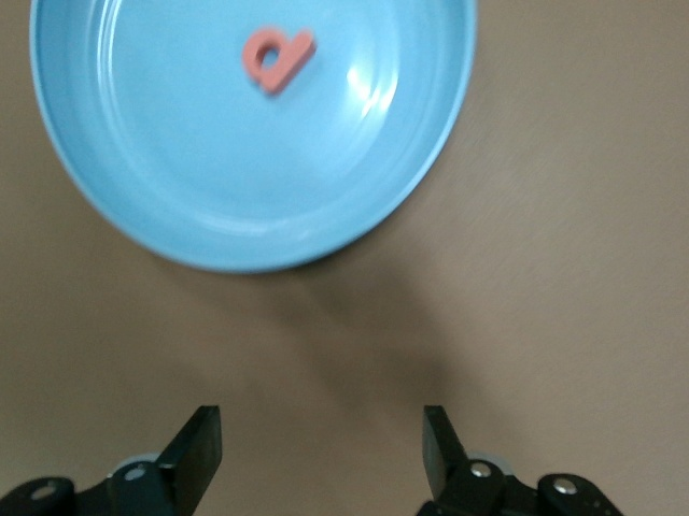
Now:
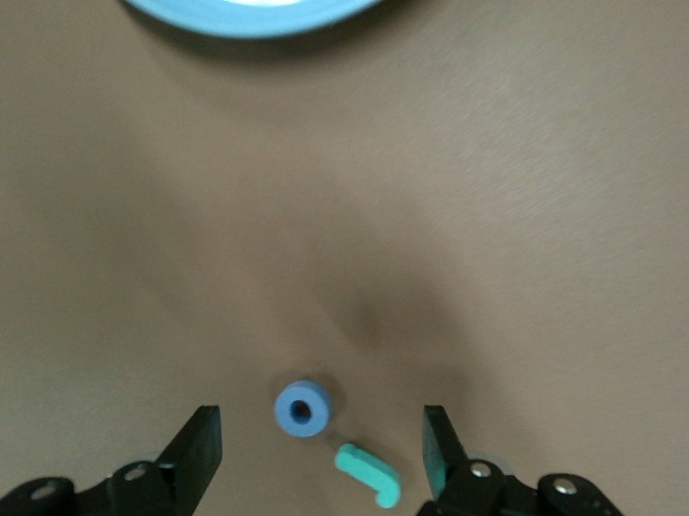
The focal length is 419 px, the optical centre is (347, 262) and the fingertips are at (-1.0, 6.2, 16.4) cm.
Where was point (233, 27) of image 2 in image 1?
[246, 263]
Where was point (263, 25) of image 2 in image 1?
[271, 259]
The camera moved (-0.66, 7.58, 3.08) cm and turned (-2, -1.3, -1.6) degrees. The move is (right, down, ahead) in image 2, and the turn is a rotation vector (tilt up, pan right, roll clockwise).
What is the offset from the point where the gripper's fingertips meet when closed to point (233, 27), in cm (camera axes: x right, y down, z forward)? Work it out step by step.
Match in image 1: (246, 263)
Lens distortion: small
Corrected for the turn = (246, 263) rotated by (2, 1.3, 1.6) degrees = (256, 246)
Parallax in y = 246 − 27 = 219 px
Pixels from centre = 246 − 262 = -16 px
Depth = (focal length × move down − pixels from centre × move ahead) ÷ parallax = (419 × 7.58 − (-16) × 3.08) ÷ 219 = (3176.02 − (-49.28)) ÷ 219 = 3225.3 ÷ 219 = 14.7 cm
Right of the camera ≈ -4.1 cm
Down from the camera ≈ -8.4 cm
Offset = (right, down, depth) − fingertips = (-4.1, -8.4, 14.7) − (-1.0, 6.2, 16.4) = (-3.1, -14.6, -1.7) cm
Between the fingers? no
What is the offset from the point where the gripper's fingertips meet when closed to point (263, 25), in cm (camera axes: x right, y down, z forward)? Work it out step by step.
Match in image 1: (271, 259)
Lens distortion: small
Corrected for the turn = (271, 259) rotated by (2, 1.3, 1.6) degrees = (281, 242)
Parallax in y = 242 − 25 = 217 px
Pixels from centre = 242 − 262 = -20 px
Depth = (focal length × move down − pixels from centre × move ahead) ÷ parallax = (419 × 7.58 − (-20) × 3.08) ÷ 217 = (3176.02 − (-61.6)) ÷ 217 = 3237.62 ÷ 217 = 14.9 cm
Right of the camera ≈ -3.0 cm
Down from the camera ≈ -8.6 cm
Offset = (right, down, depth) − fingertips = (-3.0, -8.6, 14.9) − (-1.0, 6.2, 16.4) = (-2.0, -14.8, -1.5) cm
Between the fingers? no
